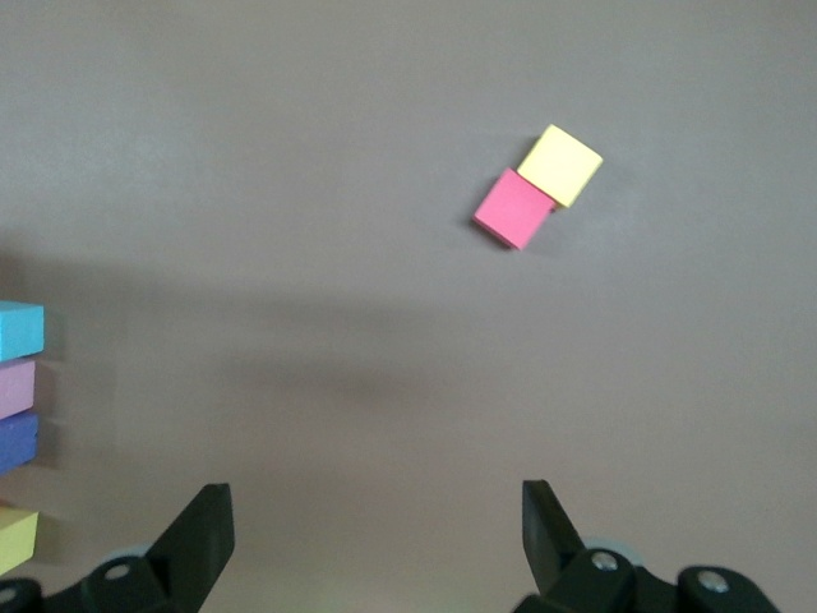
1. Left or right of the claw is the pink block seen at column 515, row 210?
Right.
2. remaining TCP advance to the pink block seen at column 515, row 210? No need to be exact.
~14 inches.
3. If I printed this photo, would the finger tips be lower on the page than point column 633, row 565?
No.
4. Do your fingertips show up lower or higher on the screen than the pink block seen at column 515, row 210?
Lower.
